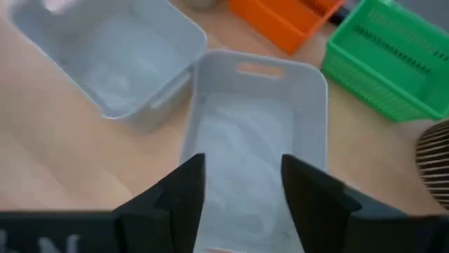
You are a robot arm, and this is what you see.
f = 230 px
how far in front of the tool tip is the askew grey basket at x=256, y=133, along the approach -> approx. 18 cm
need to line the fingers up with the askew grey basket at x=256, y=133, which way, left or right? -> right
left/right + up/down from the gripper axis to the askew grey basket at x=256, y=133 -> right: 3 cm; down: 6 cm
